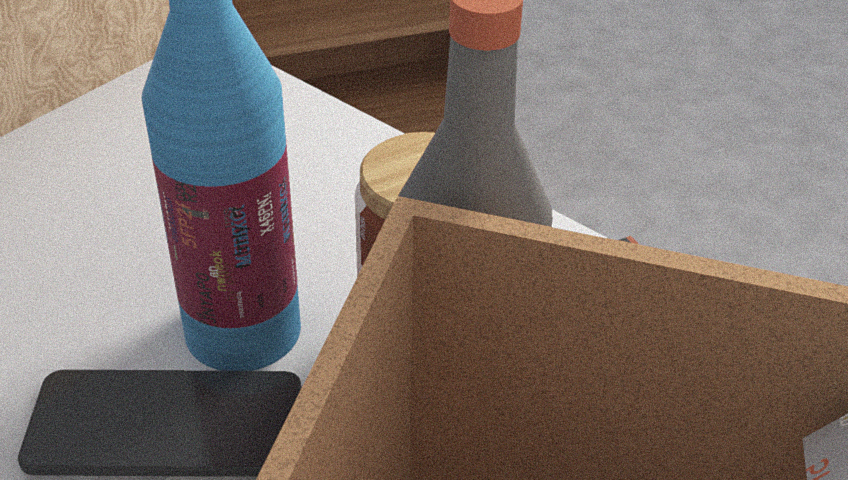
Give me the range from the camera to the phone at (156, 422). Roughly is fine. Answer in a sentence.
The phone at (156, 422) lies at roughly 65 cm from the camera.
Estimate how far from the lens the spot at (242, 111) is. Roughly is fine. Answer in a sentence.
The range from the camera to the spot at (242, 111) is 57 cm.
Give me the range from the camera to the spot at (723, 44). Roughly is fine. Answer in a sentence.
In camera coordinates, the spot at (723, 44) has a depth of 250 cm.
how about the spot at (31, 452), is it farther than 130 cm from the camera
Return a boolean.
False
